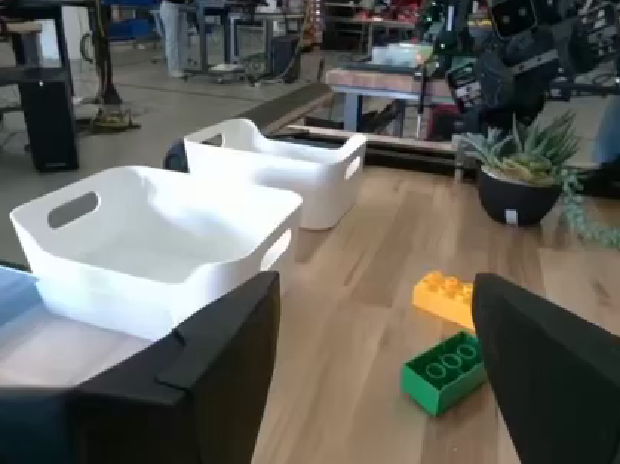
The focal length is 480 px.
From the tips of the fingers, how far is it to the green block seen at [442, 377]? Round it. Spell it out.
nine inches
